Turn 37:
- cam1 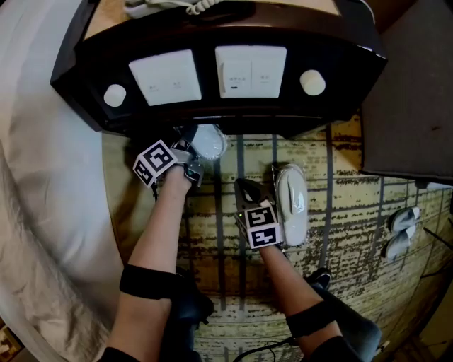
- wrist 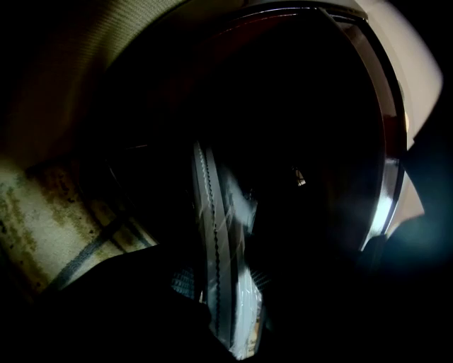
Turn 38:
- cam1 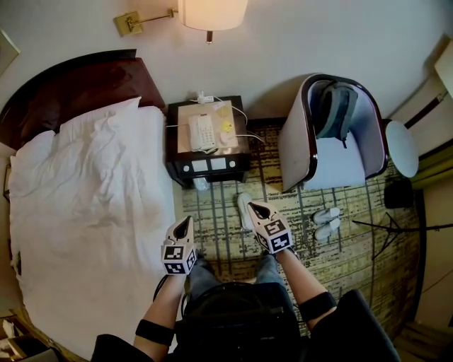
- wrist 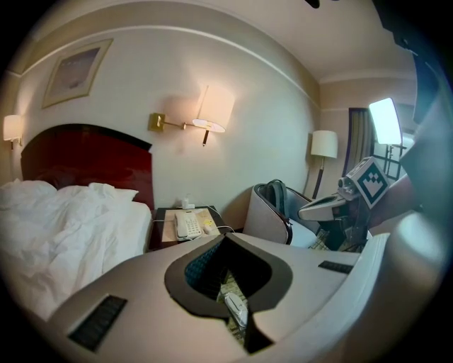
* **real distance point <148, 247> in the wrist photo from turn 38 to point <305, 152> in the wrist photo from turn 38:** 85.9 inches
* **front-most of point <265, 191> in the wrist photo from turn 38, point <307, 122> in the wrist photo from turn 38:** Point <265, 191> in the wrist photo from turn 38
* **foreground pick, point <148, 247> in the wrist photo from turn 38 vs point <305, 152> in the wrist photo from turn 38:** Point <148, 247> in the wrist photo from turn 38
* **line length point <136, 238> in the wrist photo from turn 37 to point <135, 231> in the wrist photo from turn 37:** 0.5 inches
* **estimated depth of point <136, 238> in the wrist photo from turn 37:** 5.4 inches
